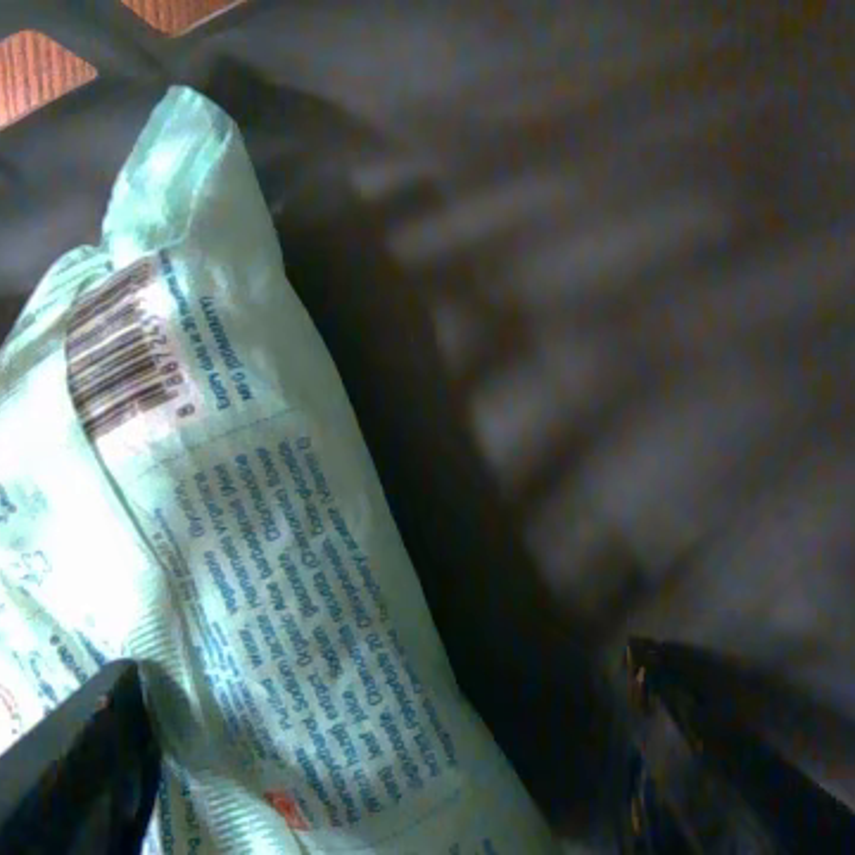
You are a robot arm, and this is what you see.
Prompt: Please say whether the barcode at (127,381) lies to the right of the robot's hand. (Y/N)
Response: N.

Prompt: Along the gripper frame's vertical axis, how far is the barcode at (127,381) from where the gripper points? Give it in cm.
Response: 3.9 up

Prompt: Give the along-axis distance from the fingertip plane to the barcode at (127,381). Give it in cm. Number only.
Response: 1.0

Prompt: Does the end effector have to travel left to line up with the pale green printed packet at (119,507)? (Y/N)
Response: Y.

